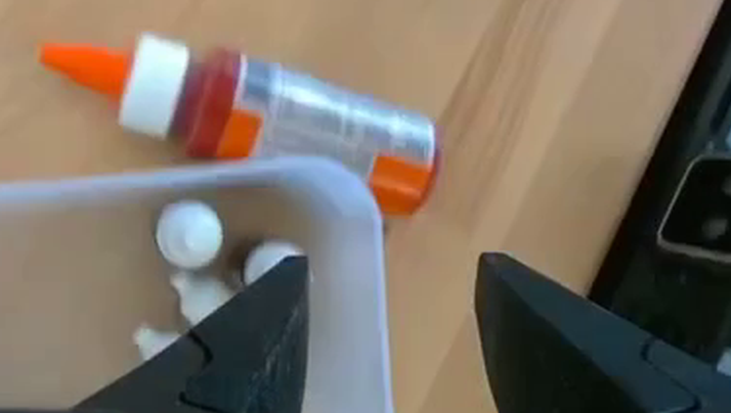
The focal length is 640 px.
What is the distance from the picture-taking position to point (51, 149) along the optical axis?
0.187 metres

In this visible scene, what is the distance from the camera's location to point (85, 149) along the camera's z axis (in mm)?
191

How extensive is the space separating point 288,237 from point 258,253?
0.049 feet

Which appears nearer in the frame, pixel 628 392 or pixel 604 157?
pixel 628 392

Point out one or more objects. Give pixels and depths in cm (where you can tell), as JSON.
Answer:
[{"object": "clear plastic tray", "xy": [350, 235]}, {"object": "red bottle", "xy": [270, 116], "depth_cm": 17.9}]

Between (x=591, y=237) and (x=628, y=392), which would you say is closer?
(x=628, y=392)

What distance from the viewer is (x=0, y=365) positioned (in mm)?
185

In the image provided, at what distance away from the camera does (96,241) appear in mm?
193

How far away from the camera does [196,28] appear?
0.663 ft

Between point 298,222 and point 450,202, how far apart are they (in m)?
0.060

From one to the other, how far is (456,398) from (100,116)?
164 mm

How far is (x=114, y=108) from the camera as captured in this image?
19.3 cm

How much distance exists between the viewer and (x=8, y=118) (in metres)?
0.182

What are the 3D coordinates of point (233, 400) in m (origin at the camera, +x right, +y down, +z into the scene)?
(-0.013, 0.018, 0.060)

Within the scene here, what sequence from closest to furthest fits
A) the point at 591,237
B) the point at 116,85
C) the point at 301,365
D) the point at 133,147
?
1. the point at 301,365
2. the point at 116,85
3. the point at 133,147
4. the point at 591,237

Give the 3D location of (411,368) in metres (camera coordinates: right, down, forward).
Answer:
(0.016, 0.059, 0.239)

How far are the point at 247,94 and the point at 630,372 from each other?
134 mm

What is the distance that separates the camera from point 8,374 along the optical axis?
0.609 ft
